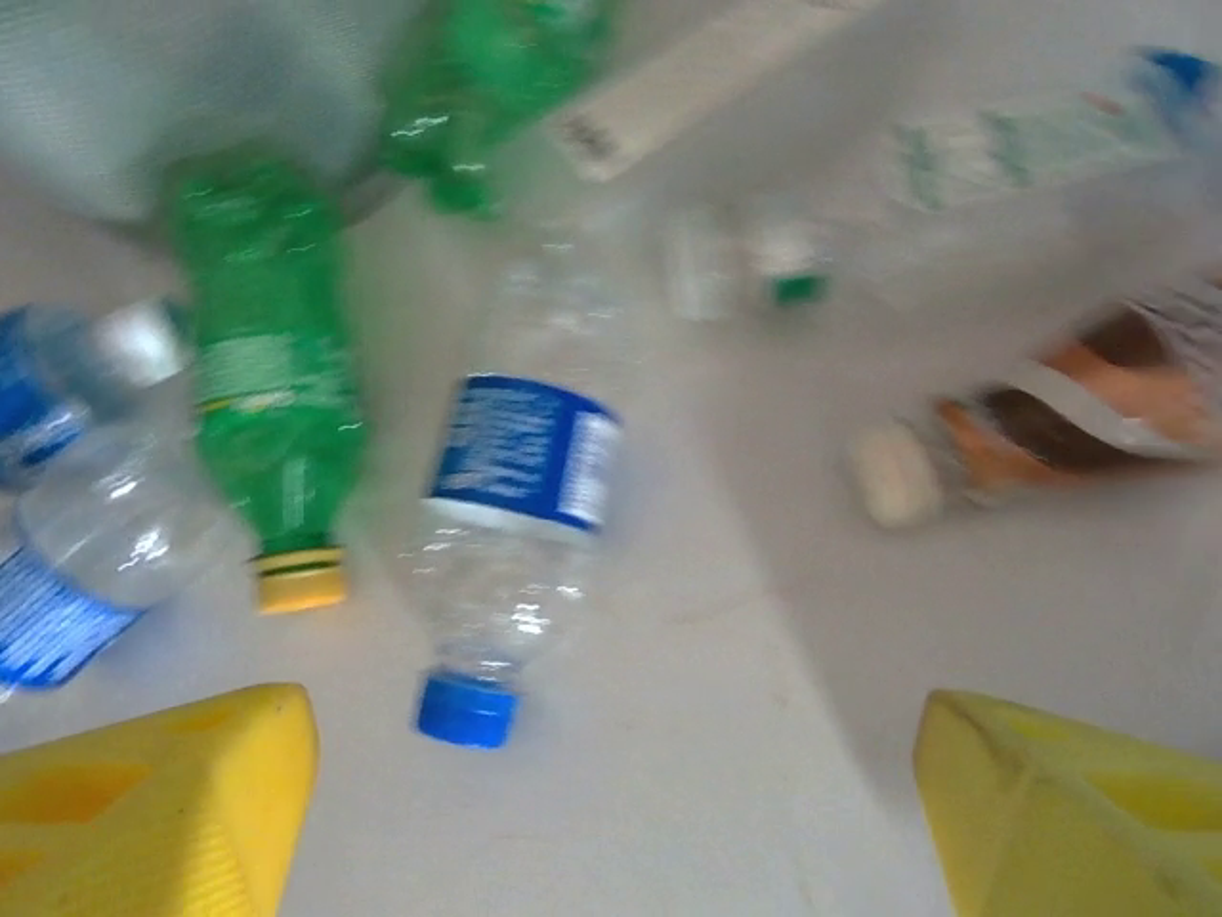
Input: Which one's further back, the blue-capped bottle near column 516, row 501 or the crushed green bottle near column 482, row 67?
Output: The crushed green bottle.
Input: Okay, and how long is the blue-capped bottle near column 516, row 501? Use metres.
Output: 0.165 m.
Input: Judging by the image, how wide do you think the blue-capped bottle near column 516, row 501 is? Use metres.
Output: 0.054 m.
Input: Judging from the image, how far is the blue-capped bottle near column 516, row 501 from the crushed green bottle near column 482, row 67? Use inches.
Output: 7.1 in.
